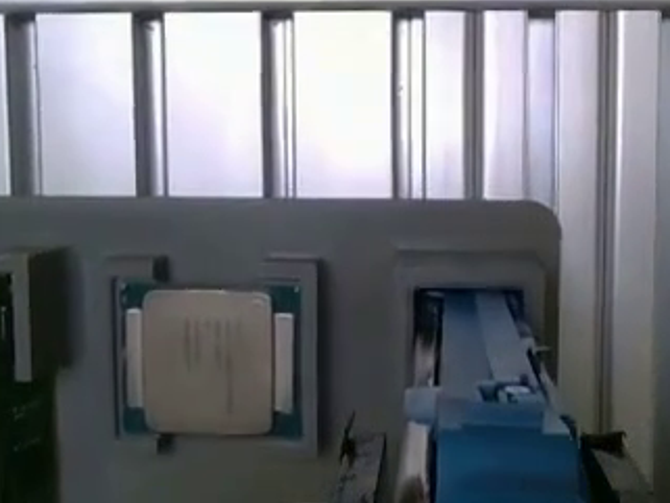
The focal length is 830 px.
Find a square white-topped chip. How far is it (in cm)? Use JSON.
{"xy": [207, 357], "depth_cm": 23.3}
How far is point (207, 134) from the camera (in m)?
0.249
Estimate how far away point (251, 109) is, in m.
0.249
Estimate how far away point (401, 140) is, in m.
0.250
